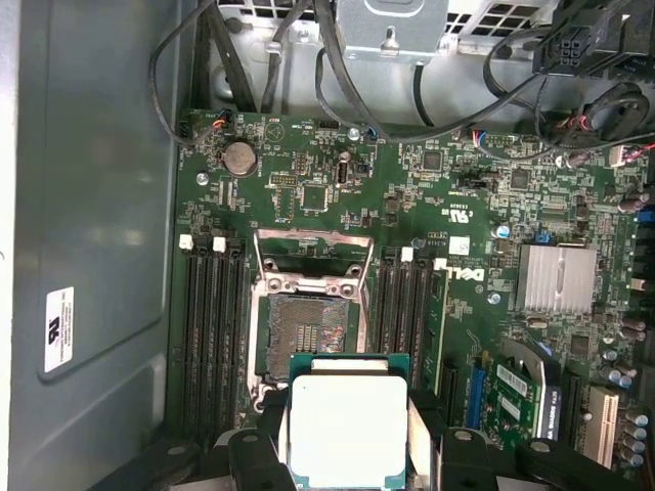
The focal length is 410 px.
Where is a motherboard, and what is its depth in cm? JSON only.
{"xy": [329, 237], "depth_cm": 26.3}
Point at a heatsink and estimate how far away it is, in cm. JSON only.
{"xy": [556, 275], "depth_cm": 25.6}
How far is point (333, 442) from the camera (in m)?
0.143
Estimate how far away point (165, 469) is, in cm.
9.3
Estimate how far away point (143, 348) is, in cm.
23.5
